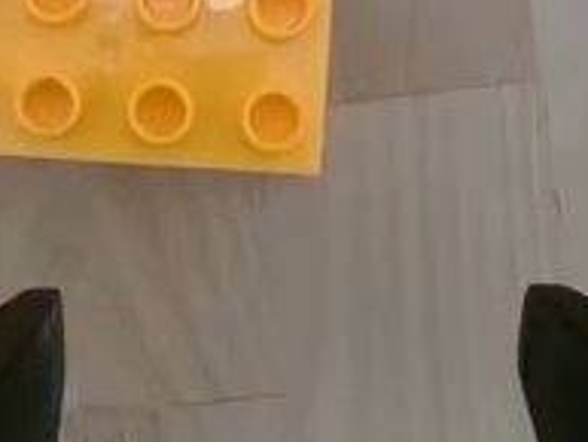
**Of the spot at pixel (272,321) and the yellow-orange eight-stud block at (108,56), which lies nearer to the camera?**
yellow-orange eight-stud block at (108,56)

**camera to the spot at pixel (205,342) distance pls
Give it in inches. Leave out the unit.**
6.4

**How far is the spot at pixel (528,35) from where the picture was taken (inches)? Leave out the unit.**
6.5

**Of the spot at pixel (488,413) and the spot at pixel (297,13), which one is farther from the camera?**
spot at pixel (488,413)

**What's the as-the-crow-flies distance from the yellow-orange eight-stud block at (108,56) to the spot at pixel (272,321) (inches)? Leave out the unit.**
2.1

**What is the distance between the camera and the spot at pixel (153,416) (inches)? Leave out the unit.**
6.4

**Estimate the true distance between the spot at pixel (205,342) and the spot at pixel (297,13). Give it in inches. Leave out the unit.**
2.2

